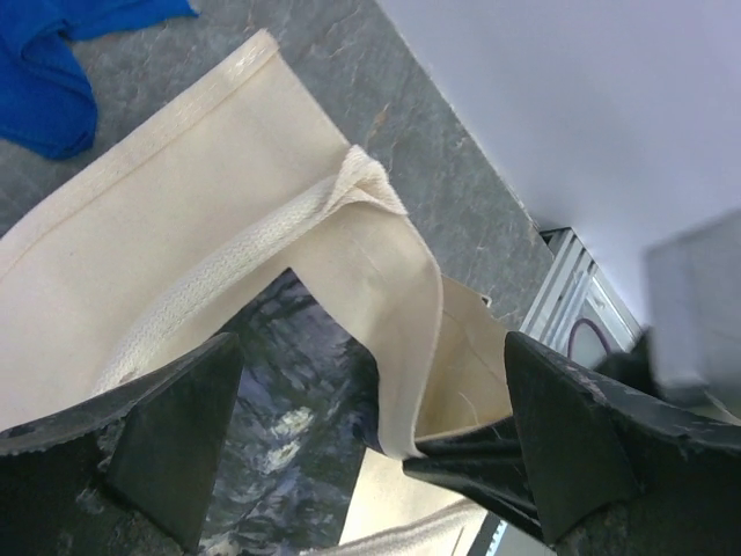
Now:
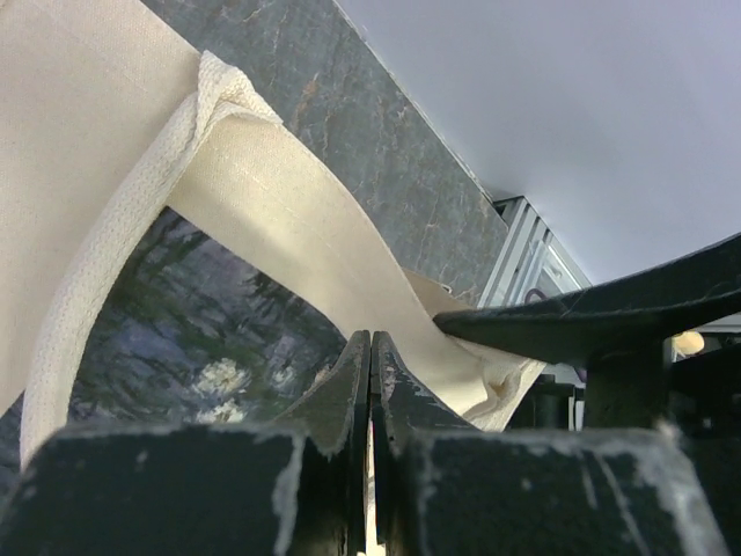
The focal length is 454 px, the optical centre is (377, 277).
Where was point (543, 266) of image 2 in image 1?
[586, 297]
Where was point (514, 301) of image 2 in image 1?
[556, 328]
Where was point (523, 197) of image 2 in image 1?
[570, 228]
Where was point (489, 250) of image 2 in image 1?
[534, 276]
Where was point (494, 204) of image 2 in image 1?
[542, 233]
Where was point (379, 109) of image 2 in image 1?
[439, 139]
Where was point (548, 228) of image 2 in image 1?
[593, 260]
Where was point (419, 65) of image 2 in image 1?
[479, 101]
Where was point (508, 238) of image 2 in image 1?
[554, 266]
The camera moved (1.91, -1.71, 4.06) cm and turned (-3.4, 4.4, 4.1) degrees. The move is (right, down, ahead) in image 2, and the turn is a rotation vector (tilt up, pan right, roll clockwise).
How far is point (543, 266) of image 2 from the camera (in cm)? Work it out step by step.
In image 1: (586, 297)
Lens distortion: small
Corrected for the turn = (586, 297) rotated by (3.4, -4.4, -4.1) degrees = (545, 257)
Parallax in y = 257 − 266 = -9 px, too small to triangulate
Depth by eye ≈ 70.0 cm
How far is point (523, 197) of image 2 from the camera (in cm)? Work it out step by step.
In image 1: (570, 228)
Lens distortion: small
Corrected for the turn = (570, 228) rotated by (3.4, -4.4, -4.1) degrees = (527, 190)
Parallax in y = 190 − 197 = -7 px, too small to triangulate
Depth by eye ≈ 68.4 cm
